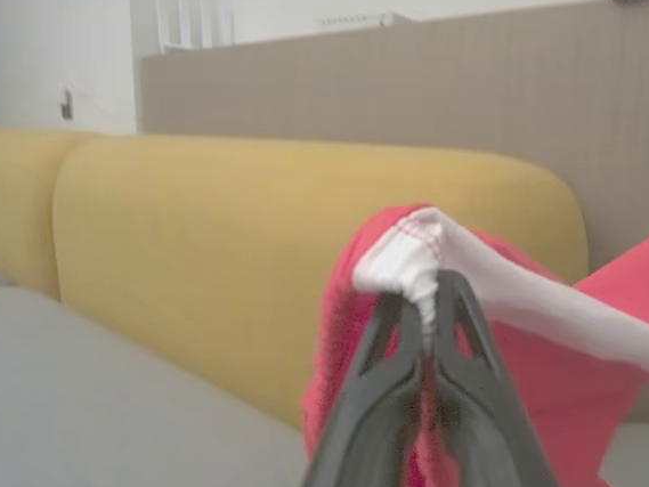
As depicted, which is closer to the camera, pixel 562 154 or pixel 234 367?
pixel 562 154

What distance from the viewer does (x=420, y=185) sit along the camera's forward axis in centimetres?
61.3

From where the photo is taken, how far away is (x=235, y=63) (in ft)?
4.364

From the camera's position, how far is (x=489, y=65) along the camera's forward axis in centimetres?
83.3

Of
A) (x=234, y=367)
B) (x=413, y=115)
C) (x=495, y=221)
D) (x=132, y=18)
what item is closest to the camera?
(x=495, y=221)

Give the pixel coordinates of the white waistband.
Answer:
[559, 297]

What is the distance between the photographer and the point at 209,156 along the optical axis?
948 mm

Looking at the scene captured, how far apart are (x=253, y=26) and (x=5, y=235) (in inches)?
34.49

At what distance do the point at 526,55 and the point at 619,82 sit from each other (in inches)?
5.88

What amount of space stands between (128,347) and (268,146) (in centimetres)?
39.5

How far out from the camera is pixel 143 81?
65.97 inches

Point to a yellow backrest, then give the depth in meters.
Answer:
(241,262), 0.813 meters

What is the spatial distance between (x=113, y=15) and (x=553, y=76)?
4.593 ft

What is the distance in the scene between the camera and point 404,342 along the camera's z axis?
0.281ft

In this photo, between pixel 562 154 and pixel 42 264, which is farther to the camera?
pixel 42 264

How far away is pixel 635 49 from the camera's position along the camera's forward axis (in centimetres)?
66.5

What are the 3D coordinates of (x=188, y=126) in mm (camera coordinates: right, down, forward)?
(-344, -305, 1521)

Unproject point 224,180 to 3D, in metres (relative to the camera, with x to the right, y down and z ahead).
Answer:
(-0.146, -0.094, 0.872)

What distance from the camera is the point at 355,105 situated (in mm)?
1060
